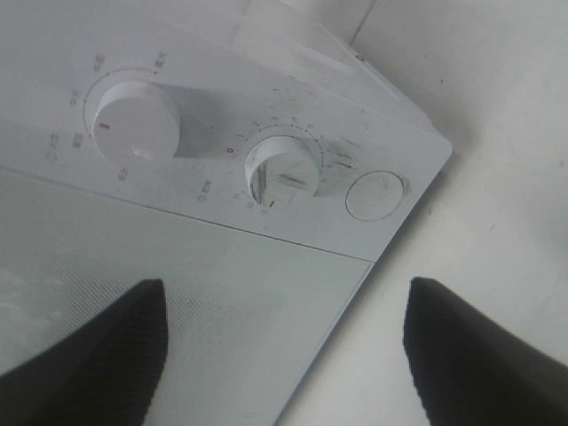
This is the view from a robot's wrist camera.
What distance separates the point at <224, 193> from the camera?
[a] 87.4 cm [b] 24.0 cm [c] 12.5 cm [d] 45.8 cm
b
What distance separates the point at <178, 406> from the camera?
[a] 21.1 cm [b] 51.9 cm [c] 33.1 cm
c
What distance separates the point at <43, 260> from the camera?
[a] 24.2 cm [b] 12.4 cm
a
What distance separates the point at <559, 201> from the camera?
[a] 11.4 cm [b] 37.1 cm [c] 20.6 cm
c
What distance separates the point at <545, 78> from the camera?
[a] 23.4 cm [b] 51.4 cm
a
